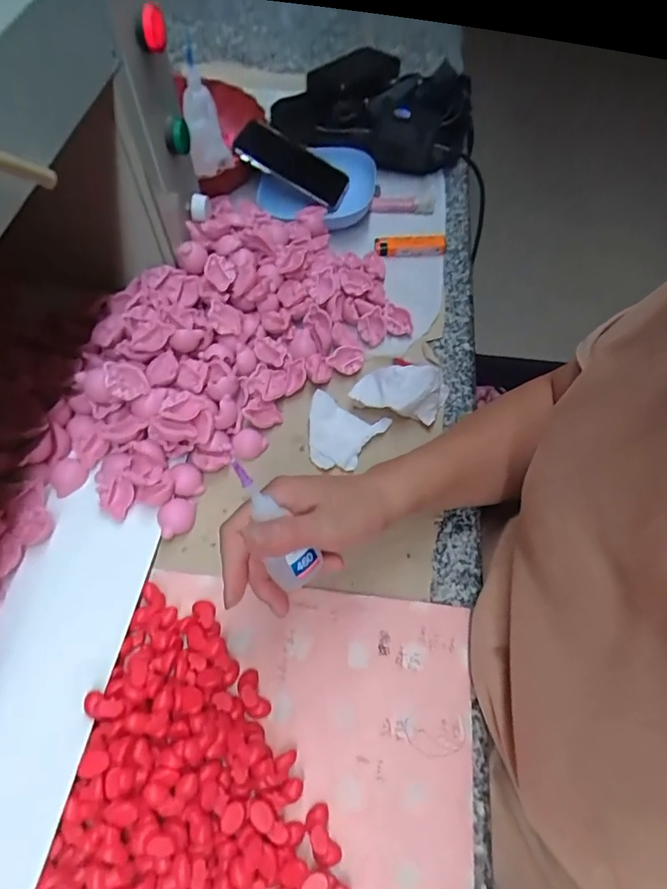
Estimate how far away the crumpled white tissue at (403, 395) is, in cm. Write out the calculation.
Endpoints: (363, 376), (444, 401)
Physical span ≈ 7.8 cm
Apparent span = sqrt((444 - 363)^2 + (401 - 376)^2) = 85 px
Focal length ≈ 490 px
Depth = focal length * physical span / apparent span = 490 * 7.8 / 85 = 45.0 cm
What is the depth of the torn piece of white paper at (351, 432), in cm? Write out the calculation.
Endpoints: (312, 396), (388, 428)
Physical span ≈ 7.5 cm
Apparent span = sqrt((388 - 312)^2 + (428 - 396)^2) = 82 px
Depth = focal length * physical span / apparent span = 490 * 7.5 / 82 = 44.8 cm
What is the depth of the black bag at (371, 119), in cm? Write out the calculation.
Endpoints: (271, 107), (472, 144)
Physical span ≈ 28.9 cm
Apparent span = sqrt((472 - 271)^2 + (144 - 107)^2) = 204 px
Depth = focal length * physical span / apparent span = 490 * 28.9 / 204 = 69.4 cm
